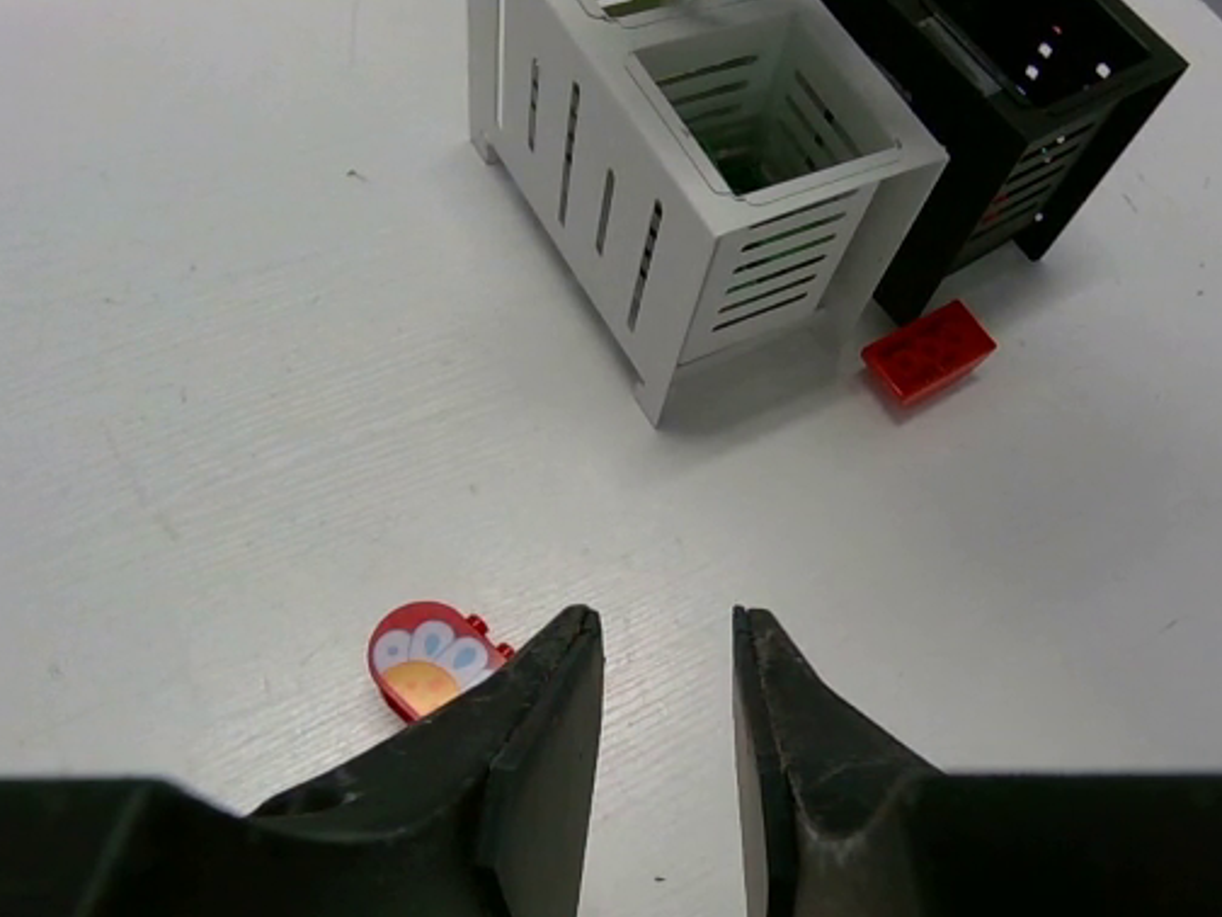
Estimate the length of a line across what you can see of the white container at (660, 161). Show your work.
Real span ≈ 15.4 cm
Opposite edges: (532, 205), (831, 16)
Span in the image = √((831 − 532)² + (205 − 16)²) = 354 px
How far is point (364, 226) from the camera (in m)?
0.450
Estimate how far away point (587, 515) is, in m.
0.410
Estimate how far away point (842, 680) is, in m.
0.401
